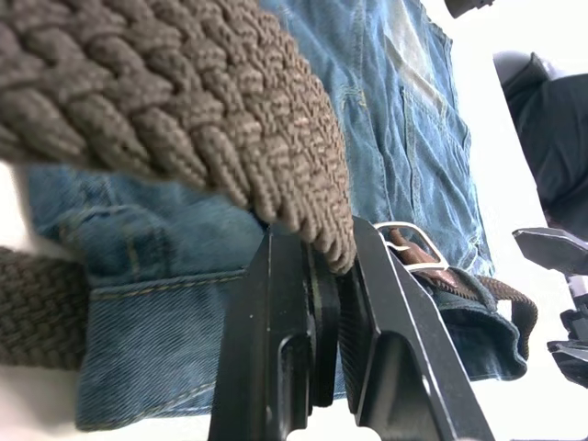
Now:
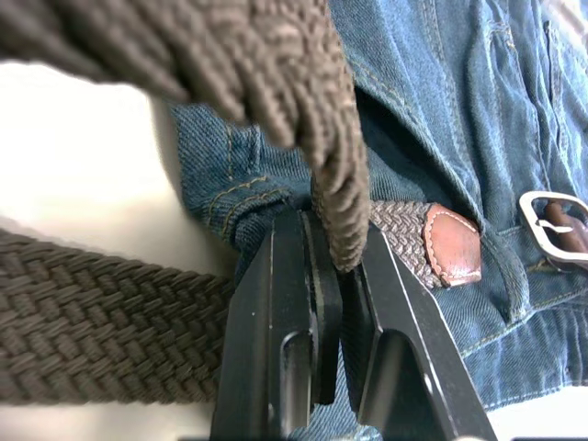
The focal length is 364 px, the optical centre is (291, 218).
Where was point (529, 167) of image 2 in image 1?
[374, 204]
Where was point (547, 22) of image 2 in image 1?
[402, 87]
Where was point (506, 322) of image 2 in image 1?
hidden
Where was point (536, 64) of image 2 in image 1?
[386, 120]
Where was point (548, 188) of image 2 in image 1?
[393, 220]
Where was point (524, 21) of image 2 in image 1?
[375, 86]
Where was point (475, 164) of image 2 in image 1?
hidden
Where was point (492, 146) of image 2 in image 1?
hidden
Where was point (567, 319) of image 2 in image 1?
hidden
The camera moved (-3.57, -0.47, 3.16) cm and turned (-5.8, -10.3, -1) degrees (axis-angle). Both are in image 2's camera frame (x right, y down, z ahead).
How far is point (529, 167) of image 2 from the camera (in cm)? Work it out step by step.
Same point in image 1: (374, 204)
Lens distortion: small
Corrected for the turn = (374, 204) rotated by (5.8, 10.3, 1) degrees = (448, 167)
Parallax in x = 448 − 529 = -81 px
Pixels from centre = 448 − 291 = 157 px
Depth = (focal length × move right − pixels from centre × move ahead) ÷ parallax = (364 × (-3.57) − 157 × 3.16) ÷ (-81) = (-1299.48 − 496.12) ÷ (-81) = -1795.6 ÷ (-81) = 22.2 cm
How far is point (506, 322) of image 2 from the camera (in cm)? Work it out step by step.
Same point in image 1: hidden, so can't triangulate
Estimated depth ≈ 15.4 cm
